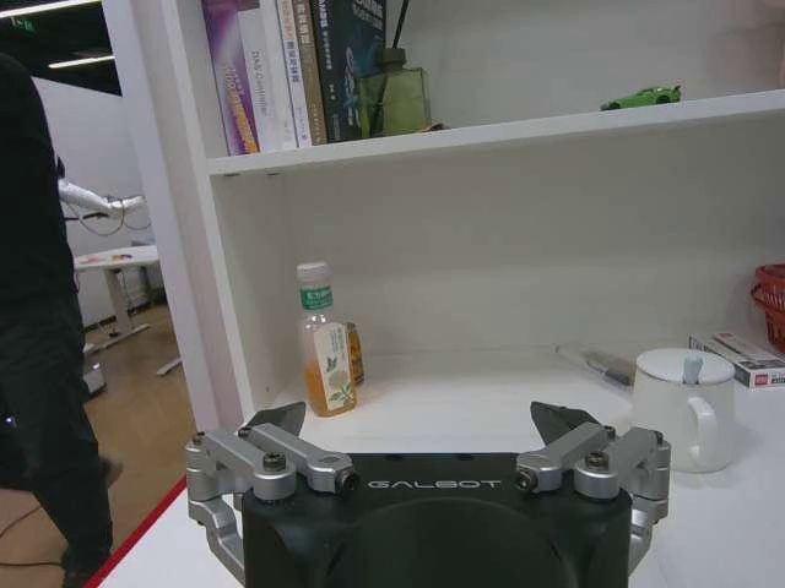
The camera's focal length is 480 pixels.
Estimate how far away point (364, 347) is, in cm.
85.7
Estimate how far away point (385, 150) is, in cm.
53.9
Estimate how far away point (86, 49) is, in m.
5.397
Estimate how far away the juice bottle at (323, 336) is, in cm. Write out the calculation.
True size ≈ 20.4 cm
Edges: (313, 262), (334, 414)
Apparent size = sqrt((334 - 313)^2 + (414 - 262)^2) = 153 px
Distance from the camera = focal length * true size / apparent size = 480 * 20.4 / 153 = 64.0 cm
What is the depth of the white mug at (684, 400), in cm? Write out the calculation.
True size ≈ 11.9 cm
Edges: (684, 349), (684, 471)
Apparent size = 471 - 349 = 122 px
Distance from the camera = focal length * true size / apparent size = 480 * 11.9 / 122 = 46.8 cm
